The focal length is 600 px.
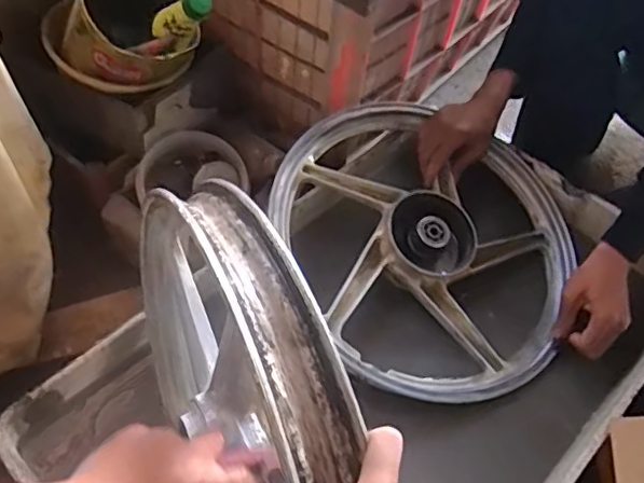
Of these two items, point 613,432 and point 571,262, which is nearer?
point 613,432

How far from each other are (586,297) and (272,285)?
1.747 ft

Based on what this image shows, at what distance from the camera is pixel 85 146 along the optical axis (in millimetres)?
833

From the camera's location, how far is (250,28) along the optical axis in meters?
0.892

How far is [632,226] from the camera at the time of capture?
85.2cm

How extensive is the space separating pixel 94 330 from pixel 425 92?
0.735 m

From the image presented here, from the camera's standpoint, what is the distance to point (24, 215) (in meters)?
0.687

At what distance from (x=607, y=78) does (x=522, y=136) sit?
6.24 inches

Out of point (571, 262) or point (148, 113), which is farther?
point (571, 262)

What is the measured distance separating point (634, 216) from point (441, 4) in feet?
1.410

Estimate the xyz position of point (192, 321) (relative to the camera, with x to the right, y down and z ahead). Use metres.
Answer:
(-0.123, 0.077, 0.574)

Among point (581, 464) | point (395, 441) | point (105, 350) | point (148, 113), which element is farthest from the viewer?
point (148, 113)

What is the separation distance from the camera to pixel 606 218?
90.6cm

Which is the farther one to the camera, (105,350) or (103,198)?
(103,198)

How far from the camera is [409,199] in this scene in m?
0.833

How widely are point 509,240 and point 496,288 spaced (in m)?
0.072

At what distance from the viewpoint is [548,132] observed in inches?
40.47

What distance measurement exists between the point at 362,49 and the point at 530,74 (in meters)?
0.316

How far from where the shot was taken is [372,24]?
0.802 m

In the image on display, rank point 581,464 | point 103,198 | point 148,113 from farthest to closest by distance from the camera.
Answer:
point 103,198 → point 148,113 → point 581,464

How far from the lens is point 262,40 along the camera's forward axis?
0.897 metres

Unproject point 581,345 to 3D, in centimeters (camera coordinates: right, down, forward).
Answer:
(32.6, 13.0, 75.4)

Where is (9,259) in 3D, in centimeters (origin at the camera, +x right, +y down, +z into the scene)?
(-36.7, 2.1, 70.6)
